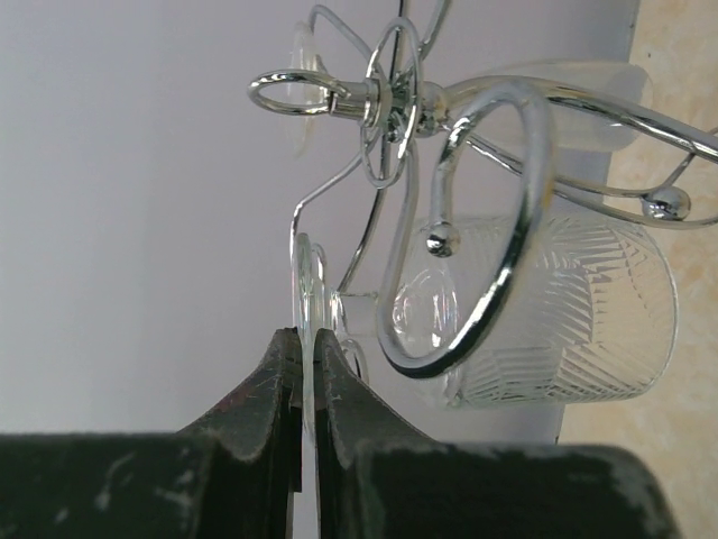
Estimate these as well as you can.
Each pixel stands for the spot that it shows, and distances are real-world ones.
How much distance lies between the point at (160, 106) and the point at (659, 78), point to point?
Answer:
The point at (160, 106) and the point at (659, 78) are 0.457 metres apart.
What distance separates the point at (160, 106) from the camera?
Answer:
The point at (160, 106) appears at a camera distance of 0.443 metres.
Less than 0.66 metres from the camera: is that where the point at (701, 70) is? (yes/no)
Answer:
yes
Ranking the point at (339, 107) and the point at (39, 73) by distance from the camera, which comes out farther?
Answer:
Between the point at (39, 73) and the point at (339, 107), the one that lies farther from the camera is the point at (39, 73).
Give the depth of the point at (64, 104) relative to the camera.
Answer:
The point at (64, 104) appears at a camera distance of 0.420 metres.
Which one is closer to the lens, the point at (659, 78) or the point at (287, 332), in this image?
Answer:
Of the point at (659, 78) and the point at (287, 332), the shallower in depth is the point at (287, 332).
